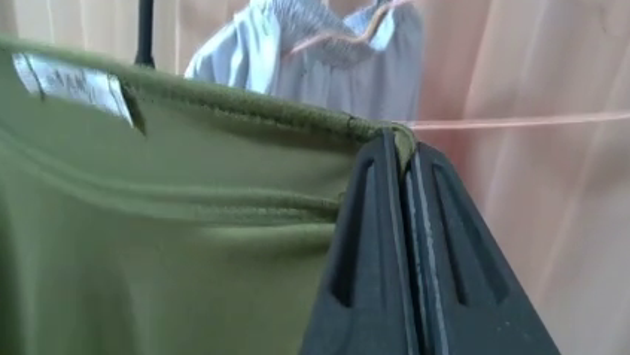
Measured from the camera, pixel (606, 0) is 57cm away.
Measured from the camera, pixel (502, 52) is 67cm away.
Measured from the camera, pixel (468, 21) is 67cm away.
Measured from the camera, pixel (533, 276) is 77cm away.
